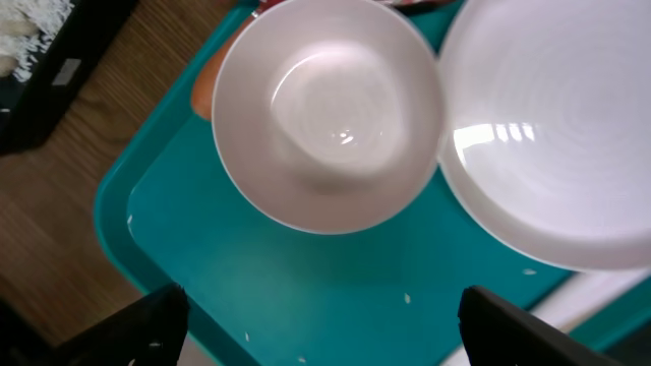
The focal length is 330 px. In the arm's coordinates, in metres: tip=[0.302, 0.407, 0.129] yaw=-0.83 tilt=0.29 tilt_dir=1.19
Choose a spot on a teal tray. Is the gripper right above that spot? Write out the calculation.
Teal tray: at (292, 288)
Where the gripper would land: (341, 228)
Error right in the image ≈ -0.037 m
Error up in the image ≈ -0.061 m
Image right, in the arm's axes = (cos(yaw), sin(yaw)) = (cos(-0.83), sin(-0.83)) = (0.675, -0.738)
Image up, in the arm's axes = (-sin(yaw), cos(yaw)) = (0.738, 0.675)
Move = error right * image right + error up * image up = -0.037 * (0.675, -0.738) + (-0.061) * (0.738, 0.675) = (-0.070, -0.014) m
Goal = tip + move = (0.302, 0.407) + (-0.070, -0.014) = (0.232, 0.393) m
Length of the move = sqrt((-0.070)^2 + (-0.014)^2) = 0.071 m
Lined up (within 0.02 m)? 0.071 >= 0.02, so no
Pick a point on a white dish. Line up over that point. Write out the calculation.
White dish: at (329, 106)
Where the gripper would land: (341, 228)
Error right in the image ≈ -0.012 m
Error up in the image ≈ 0.062 m
Image right, in the arm's axes = (cos(yaw), sin(yaw)) = (cos(-0.83), sin(-0.83)) = (0.675, -0.738)
Image up, in the arm's axes = (-sin(yaw), cos(yaw)) = (0.738, 0.675)
Move = error right * image right + error up * image up = -0.012 * (0.675, -0.738) + 0.062 * (0.738, 0.675) = (0.038, 0.051) m
Goal = tip + move = (0.302, 0.407) + (0.038, 0.051) = (0.340, 0.458) m
Length of the move = sqrt(0.038^2 + 0.051^2) = 0.064 m
Lined up to begin with (within 0.02 m)? 0.064 >= 0.02, so no
